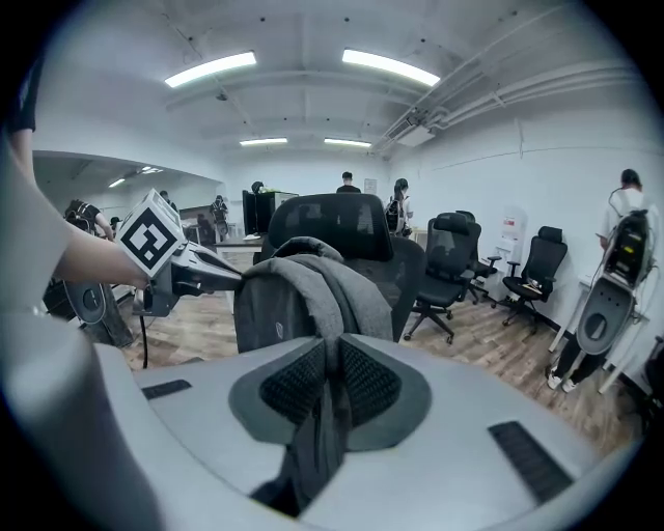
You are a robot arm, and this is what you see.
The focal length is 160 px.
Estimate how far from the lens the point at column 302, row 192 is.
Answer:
208.3in
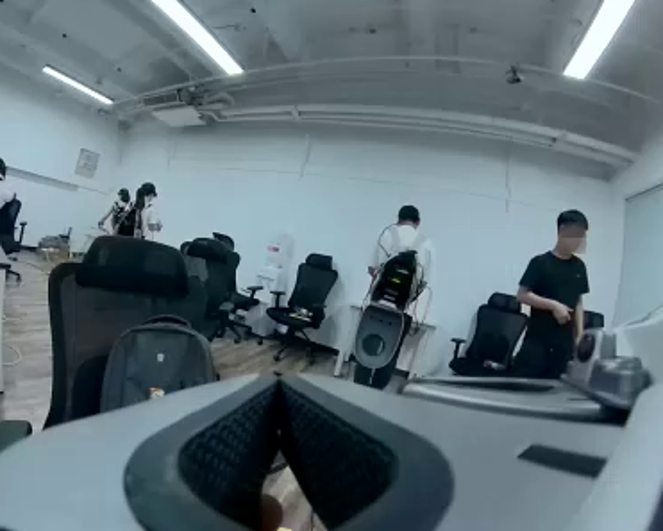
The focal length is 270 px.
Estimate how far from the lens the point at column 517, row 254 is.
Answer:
118.1in
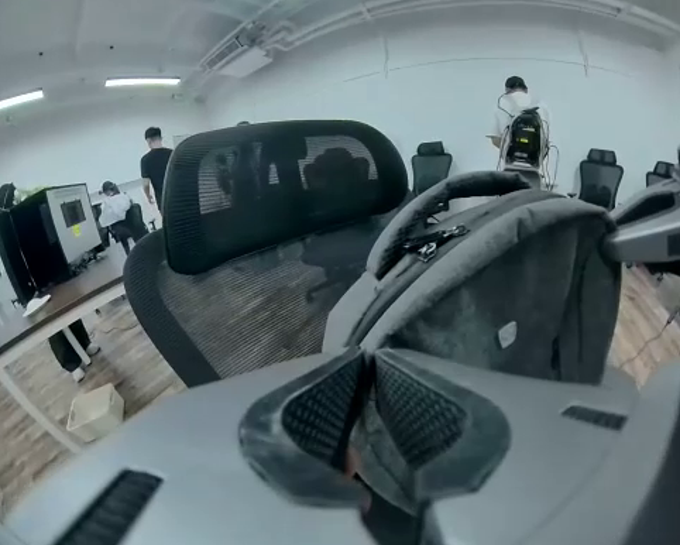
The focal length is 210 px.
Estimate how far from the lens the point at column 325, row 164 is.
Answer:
11.8in
